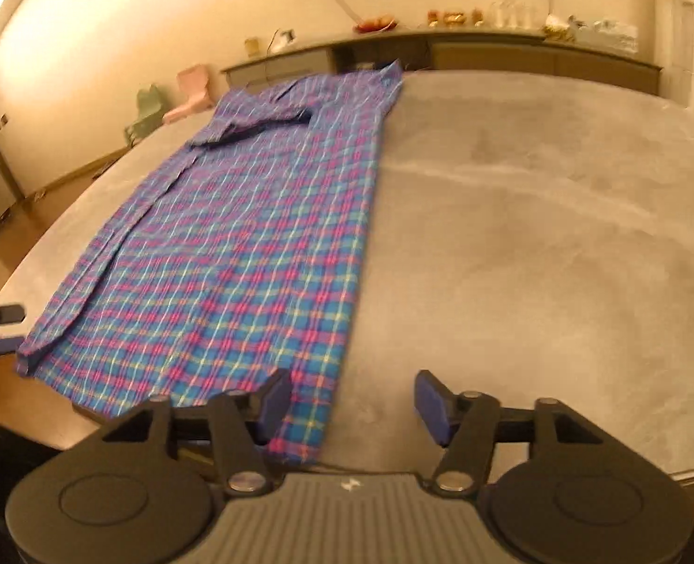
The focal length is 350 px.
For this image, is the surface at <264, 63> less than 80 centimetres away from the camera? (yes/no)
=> No.
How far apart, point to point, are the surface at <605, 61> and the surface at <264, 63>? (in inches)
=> 69.5 inches.
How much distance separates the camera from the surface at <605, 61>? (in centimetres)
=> 105.8 centimetres.
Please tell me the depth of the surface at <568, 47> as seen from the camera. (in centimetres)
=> 111.2 centimetres.
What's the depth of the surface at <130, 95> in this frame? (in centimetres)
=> 218.6 centimetres.
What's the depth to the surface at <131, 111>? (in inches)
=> 90.5 inches.
